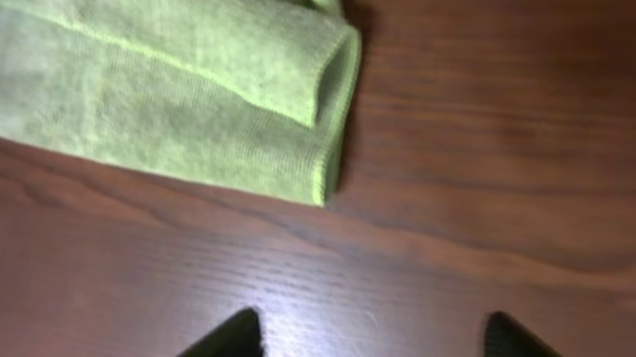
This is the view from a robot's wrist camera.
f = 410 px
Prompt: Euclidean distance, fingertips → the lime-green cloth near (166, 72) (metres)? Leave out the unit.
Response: 0.193

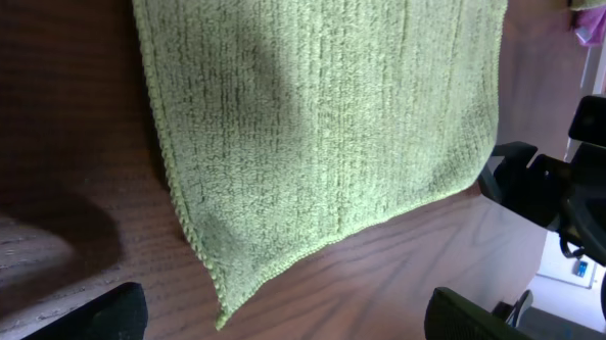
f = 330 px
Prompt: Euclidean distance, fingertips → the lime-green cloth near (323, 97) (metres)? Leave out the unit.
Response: 0.095

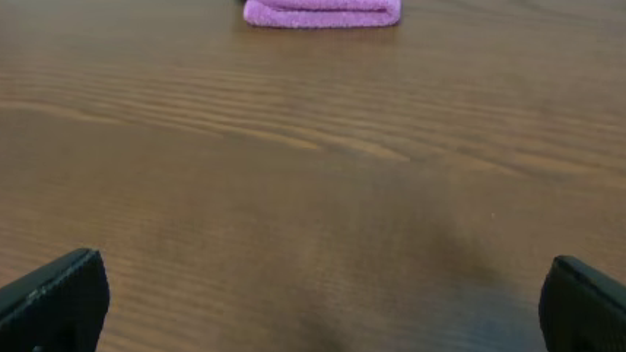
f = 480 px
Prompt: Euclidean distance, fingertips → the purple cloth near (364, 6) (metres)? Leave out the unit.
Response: 0.388

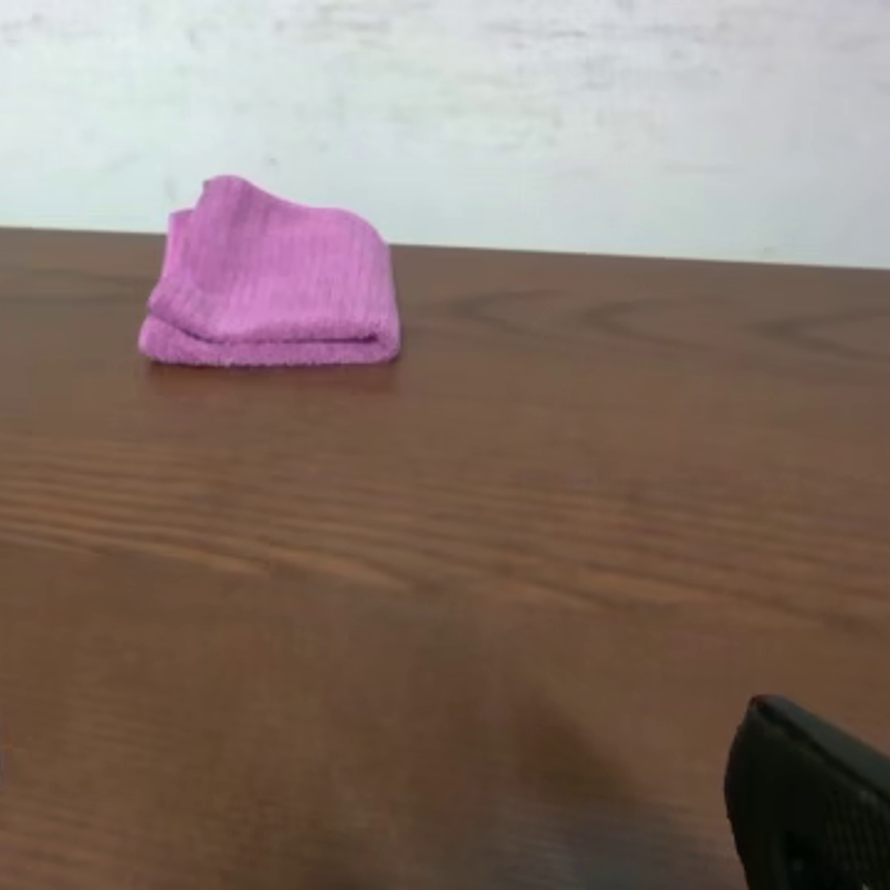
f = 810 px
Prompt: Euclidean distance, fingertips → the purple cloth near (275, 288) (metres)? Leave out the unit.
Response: 0.412

